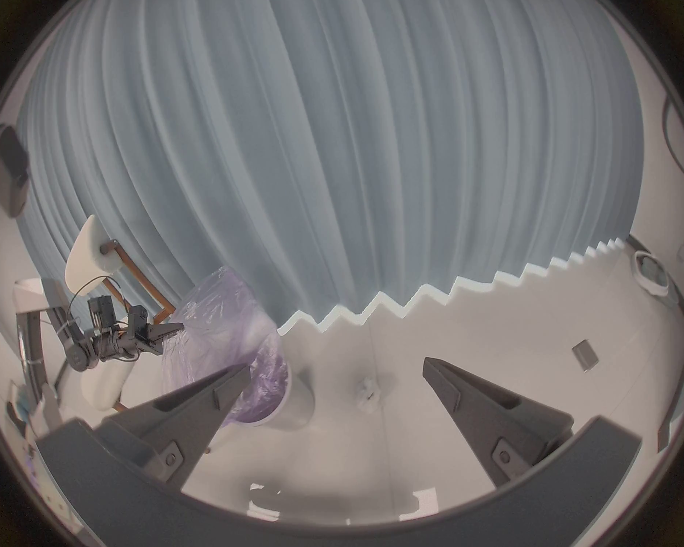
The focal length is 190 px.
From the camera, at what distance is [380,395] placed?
502 mm

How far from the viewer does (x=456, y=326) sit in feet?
2.052

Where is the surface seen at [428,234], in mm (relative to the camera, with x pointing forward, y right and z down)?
(633, 310, -138)

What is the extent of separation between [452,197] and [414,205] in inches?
4.80

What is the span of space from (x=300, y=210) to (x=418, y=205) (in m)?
0.377

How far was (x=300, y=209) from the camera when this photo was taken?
57.6 centimetres

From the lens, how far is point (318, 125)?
1.313 feet

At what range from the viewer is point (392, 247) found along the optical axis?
0.613 meters

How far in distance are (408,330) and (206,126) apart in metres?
0.961

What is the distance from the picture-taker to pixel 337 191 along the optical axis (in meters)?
0.518

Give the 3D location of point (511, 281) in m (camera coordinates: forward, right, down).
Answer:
(0.682, 0.769, 0.035)

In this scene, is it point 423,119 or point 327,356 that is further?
point 327,356

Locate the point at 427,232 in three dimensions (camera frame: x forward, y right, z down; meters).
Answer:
(0.626, 0.303, -0.146)

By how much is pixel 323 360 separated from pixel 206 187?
70.8 cm

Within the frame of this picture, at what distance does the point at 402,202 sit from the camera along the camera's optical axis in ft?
1.588

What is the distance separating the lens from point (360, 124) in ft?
1.367

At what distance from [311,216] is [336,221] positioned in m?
0.107

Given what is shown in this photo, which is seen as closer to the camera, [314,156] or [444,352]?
[314,156]

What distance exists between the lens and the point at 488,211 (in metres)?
0.536

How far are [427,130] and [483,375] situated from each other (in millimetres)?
743
